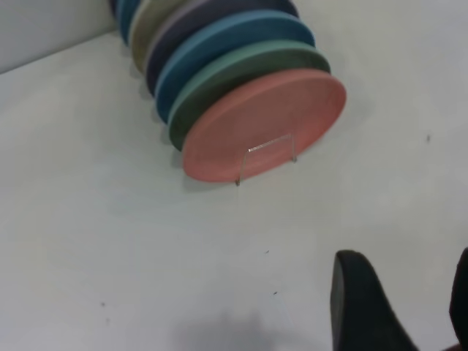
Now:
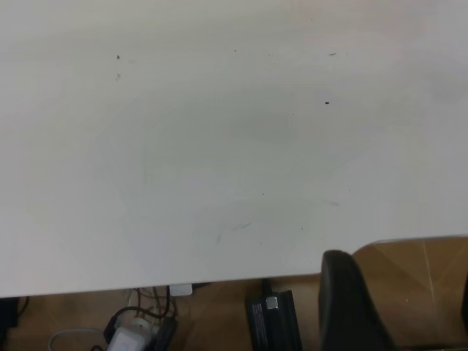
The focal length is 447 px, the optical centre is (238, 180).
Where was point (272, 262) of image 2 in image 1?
out of view
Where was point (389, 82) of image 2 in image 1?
[311, 262]
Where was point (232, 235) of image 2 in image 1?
out of view
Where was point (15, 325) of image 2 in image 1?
out of view
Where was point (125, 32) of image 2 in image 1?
[98, 283]
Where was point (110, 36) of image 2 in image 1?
[87, 290]
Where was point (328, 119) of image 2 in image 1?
[277, 306]
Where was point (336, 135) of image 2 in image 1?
[286, 317]
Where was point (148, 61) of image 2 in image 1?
[124, 302]
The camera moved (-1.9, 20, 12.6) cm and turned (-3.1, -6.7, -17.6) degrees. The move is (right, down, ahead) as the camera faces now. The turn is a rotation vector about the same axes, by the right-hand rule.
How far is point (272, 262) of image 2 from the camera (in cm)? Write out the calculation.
In image 1: out of view, so can't triangulate
Depth by eye ≈ 40.2 cm
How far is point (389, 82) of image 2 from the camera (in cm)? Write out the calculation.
In image 1: (311, 262)
Lens distortion: small
Corrected for the turn = (311, 262) rotated by (3.1, 6.7, 17.6) degrees = (339, 266)
Parallax in y = 266 - 82 = 184 px
Pixels from centre = 266 - 180 = 86 px
Depth = (focal length × move down - pixels from centre × move ahead) / parallax = (447 × 20 - 86 × 12.6) / 184 = (8940 - 1083.6) / 184 = 7856.4 / 184 = 42.7 cm
